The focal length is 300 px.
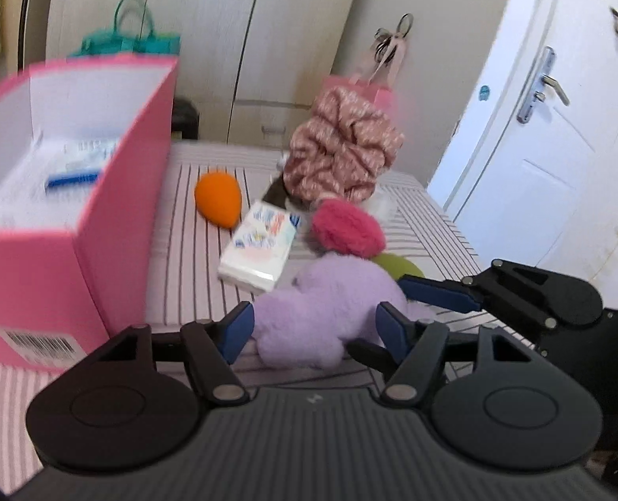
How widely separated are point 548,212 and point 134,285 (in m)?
1.216

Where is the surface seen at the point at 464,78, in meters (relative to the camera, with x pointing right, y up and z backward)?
(0.328, 0.360, -0.478)

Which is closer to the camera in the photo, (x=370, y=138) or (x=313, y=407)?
(x=313, y=407)

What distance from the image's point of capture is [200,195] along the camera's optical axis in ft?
0.733

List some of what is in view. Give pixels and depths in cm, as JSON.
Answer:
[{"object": "open pink box", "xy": [124, 216], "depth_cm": 11.5}, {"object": "blue-and-white packet", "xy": [81, 167], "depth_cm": 21.6}, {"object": "purple plush", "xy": [322, 311], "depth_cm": 16.2}, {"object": "striped table", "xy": [183, 271], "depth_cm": 19.7}, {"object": "orange sponge", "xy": [217, 198], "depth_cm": 22.2}]

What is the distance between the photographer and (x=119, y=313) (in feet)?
0.342

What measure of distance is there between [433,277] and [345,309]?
14.8 cm

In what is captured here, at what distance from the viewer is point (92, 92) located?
226mm

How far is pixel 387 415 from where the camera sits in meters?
0.053

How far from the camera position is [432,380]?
65mm

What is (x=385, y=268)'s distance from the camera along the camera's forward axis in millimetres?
209

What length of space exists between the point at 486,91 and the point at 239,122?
83.7 cm

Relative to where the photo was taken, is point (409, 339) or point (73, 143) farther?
point (73, 143)

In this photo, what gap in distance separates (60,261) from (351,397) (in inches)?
3.37

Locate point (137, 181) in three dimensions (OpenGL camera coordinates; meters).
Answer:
(-0.095, 0.037, -0.140)

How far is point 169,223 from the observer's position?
226mm

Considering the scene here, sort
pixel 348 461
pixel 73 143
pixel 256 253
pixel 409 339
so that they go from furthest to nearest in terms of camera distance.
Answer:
pixel 73 143
pixel 256 253
pixel 409 339
pixel 348 461

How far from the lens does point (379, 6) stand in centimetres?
70.1
